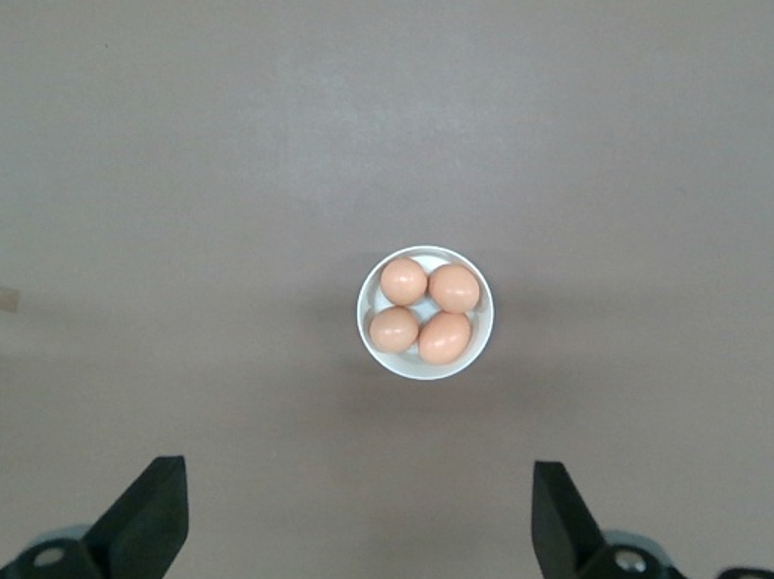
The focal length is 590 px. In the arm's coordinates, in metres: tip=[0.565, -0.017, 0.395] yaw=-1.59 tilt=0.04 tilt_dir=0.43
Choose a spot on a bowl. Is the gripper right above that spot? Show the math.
Bowl: pixel (405, 363)
Going straight down, the gripper lands at: (395, 297)
Error right in the picture ≈ 0.007 m
Error up in the picture ≈ -0.064 m
Picture right, in the arm's axes = (cos(yaw), sin(yaw)) = (cos(-1.59), sin(-1.59)) = (-0.019, -1.000)
Picture up, in the arm's axes = (-sin(yaw), cos(yaw)) = (1.000, -0.019)
Move = error right × picture right + error up × picture up = 0.007 × (-0.019, -1.000) + (-0.064) × (1.000, -0.019) = (-0.064, -0.006) m
Goal = tip + move = (0.565, -0.017) + (-0.064, -0.006) = (0.501, -0.023) m
Distance to move = √((-0.064)² + (-0.006)²) = 0.064 m
Lined up (within 0.02 m)? 0.064 ≥ 0.02, so no
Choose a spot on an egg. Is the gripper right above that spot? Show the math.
Egg: pixel (446, 336)
Going straight down, the gripper lands at: (395, 297)
Error right in the picture ≈ 0.044 m
Error up in the picture ≈ -0.036 m
Picture right, in the arm's axes = (cos(yaw), sin(yaw)) = (cos(-1.59), sin(-1.59)) = (-0.019, -1.000)
Picture up, in the arm's axes = (-sin(yaw), cos(yaw)) = (1.000, -0.019)
Move = error right × picture right + error up × picture up = 0.044 × (-0.019, -1.000) + (-0.036) × (1.000, -0.019) = (-0.037, -0.043) m
Goal = tip + move = (0.565, -0.017) + (-0.037, -0.043) = (0.528, -0.060) m
Distance to move = √((-0.037)² + (-0.043)²) = 0.057 m
Lined up (within 0.02 m)? 0.057 ≥ 0.02, so no
